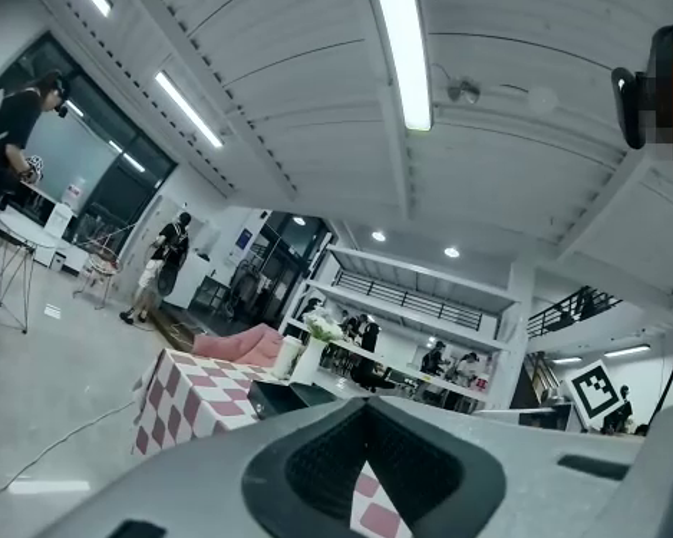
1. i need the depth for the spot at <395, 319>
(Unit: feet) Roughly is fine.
about 7 ft
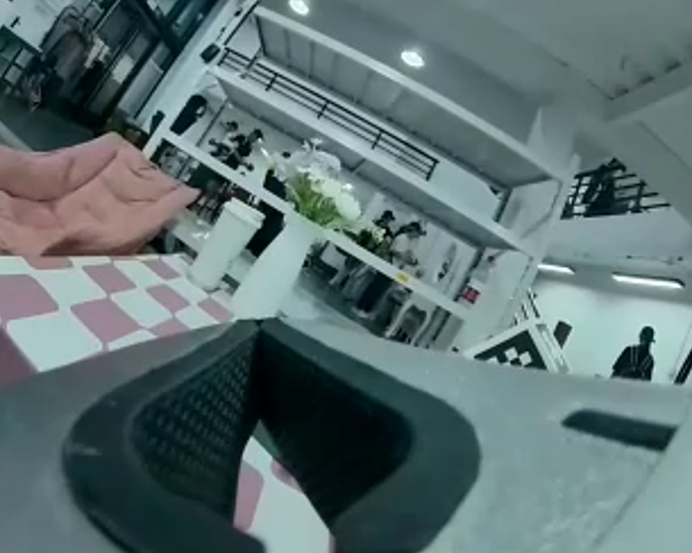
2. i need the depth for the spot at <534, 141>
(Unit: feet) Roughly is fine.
about 8 ft
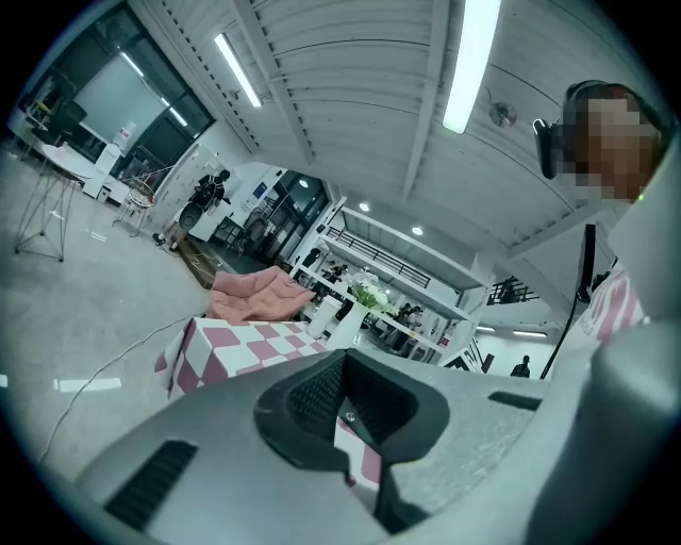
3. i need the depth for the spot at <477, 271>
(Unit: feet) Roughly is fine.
about 6 ft
